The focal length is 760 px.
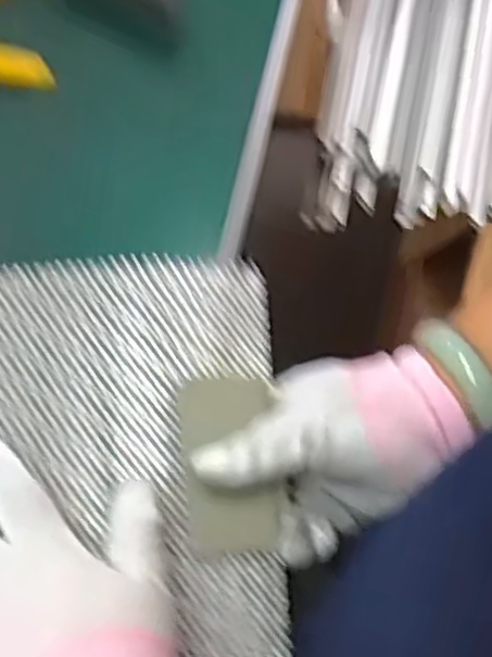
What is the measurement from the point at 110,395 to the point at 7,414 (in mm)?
48

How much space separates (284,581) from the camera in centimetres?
33.2

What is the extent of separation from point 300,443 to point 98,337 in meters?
0.121

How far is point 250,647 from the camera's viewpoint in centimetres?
31.7

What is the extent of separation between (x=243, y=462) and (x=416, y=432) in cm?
7.9

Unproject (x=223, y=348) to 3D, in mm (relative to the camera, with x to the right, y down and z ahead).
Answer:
(-11, 13, 385)

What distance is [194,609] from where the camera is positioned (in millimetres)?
326

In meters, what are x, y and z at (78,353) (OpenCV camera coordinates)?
(-0.081, 0.016, 0.387)

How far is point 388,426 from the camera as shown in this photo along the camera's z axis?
0.333 m

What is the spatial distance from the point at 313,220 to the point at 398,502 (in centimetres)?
32.6

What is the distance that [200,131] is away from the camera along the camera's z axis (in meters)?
0.677

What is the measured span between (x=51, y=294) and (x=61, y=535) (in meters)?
0.127

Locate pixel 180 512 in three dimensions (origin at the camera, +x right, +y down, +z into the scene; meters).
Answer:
(-0.030, 0.086, 0.345)

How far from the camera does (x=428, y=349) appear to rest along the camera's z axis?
13.78 inches

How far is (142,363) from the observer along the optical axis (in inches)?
14.97

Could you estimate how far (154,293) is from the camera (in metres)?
0.389

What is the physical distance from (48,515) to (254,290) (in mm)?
151

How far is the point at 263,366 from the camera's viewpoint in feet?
1.246
